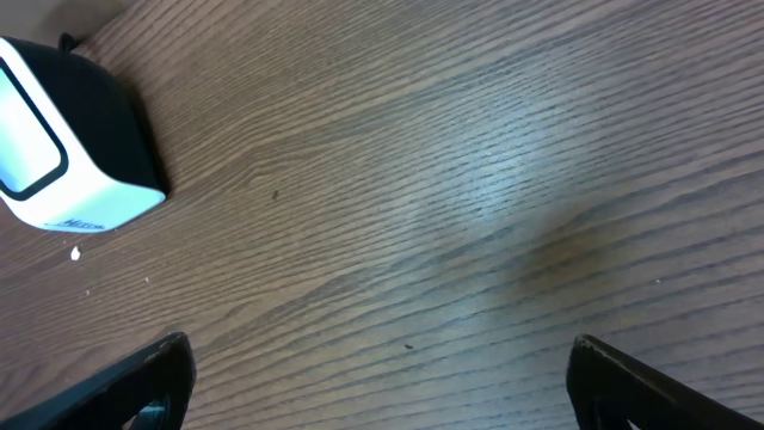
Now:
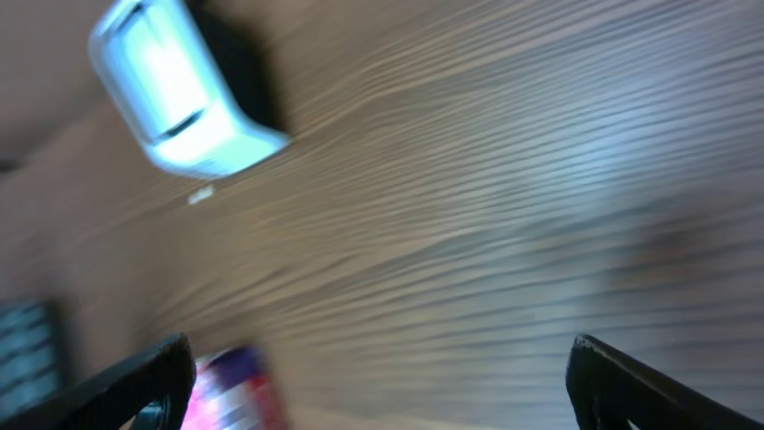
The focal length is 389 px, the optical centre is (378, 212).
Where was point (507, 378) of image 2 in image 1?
[401, 407]
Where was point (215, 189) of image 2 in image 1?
[88, 248]
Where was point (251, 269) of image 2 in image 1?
[135, 330]
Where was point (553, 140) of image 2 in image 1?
[416, 180]
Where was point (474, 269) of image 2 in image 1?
[361, 305]
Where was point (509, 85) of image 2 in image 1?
[375, 133]
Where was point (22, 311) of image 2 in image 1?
out of view
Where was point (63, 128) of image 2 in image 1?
out of view
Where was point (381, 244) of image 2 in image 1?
[271, 290]
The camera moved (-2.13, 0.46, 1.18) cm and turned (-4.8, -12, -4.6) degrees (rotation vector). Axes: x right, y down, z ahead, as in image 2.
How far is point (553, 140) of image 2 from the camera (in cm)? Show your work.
Match in image 1: (416, 180)
Lens distortion: small
Corrected for the turn = (416, 180) rotated by (4.8, 12, 4.6) degrees = (506, 151)
Disparity in x = 506 - 553 = -47 px
Pixels from centre = 506 - 378 = 128 px
Depth = (focal length × move right - pixels from centre × move ahead) / disparity = (389 × (-2.13) - 128 × 1.18) / (-47) = (-828.57 - 151.04) / (-47) = -979.61 / (-47) = 20.8 cm
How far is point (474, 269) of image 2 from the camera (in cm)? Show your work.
Match in image 1: (361, 305)
Lens distortion: small
Corrected for the turn = (361, 305) rotated by (4.8, 12, 4.6) degrees = (437, 274)
Disparity in x = 437 - 474 = -37 px
Pixels from centre = 437 - 378 = 59 px
Depth = (focal length × move right - pixels from centre × move ahead) / disparity = (389 × (-2.13) - 59 × 1.18) / (-37) = (-828.57 - 69.62) / (-37) = -898.19 / (-37) = 24.3 cm
